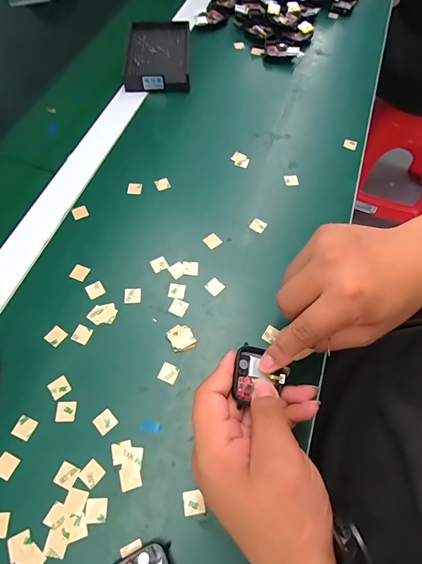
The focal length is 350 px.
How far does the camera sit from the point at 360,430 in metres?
0.286

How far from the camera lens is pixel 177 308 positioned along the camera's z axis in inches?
13.20

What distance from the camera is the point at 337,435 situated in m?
0.314

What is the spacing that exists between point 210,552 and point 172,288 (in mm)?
213

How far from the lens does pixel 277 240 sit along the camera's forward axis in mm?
373

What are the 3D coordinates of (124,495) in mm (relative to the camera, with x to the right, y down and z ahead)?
(-65, 161, 264)

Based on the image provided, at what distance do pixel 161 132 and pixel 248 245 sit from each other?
199mm

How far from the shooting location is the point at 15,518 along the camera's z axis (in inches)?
10.10

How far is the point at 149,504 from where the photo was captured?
0.857ft

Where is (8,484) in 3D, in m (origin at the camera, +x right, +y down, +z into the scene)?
(-0.153, 0.153, 0.265)

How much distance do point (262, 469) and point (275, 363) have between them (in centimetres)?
7.9

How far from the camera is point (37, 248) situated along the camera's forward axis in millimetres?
368

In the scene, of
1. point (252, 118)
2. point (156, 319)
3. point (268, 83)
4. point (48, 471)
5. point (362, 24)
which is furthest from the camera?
point (362, 24)

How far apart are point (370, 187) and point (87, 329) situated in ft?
4.593

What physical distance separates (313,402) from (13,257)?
324mm

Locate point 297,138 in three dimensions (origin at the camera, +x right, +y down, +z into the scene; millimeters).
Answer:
(110, -182, 445)

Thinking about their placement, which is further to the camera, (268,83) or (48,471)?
(268,83)

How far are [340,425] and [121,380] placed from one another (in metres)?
0.200

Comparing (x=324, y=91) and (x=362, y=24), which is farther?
(x=362, y=24)

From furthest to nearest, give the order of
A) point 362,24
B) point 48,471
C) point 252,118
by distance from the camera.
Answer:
1. point 362,24
2. point 252,118
3. point 48,471

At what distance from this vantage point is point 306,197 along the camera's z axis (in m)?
0.410

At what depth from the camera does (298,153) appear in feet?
1.428
